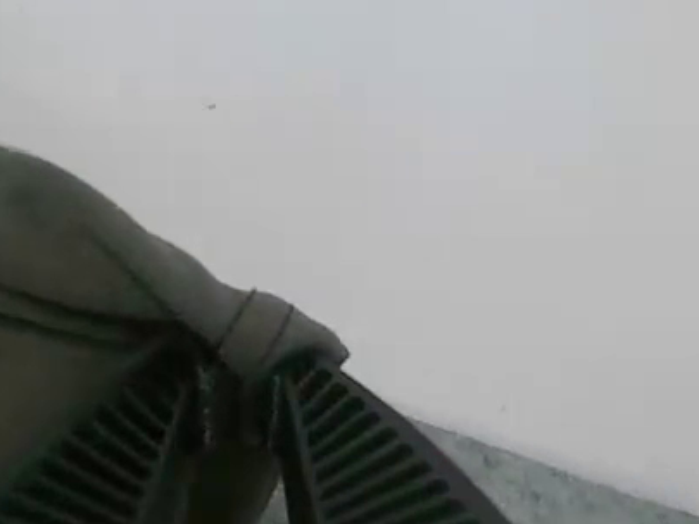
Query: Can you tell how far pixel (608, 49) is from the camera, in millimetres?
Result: The camera is 322 mm from pixel (608, 49).
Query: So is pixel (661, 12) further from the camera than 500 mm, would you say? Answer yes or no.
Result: no
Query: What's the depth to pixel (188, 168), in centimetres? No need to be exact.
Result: Approximately 34 cm.
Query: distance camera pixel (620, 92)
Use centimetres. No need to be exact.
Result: 33 cm or so.
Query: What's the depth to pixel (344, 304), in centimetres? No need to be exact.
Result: I'd say 40 cm.
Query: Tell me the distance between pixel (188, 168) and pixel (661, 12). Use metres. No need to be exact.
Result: It's about 0.21 m.
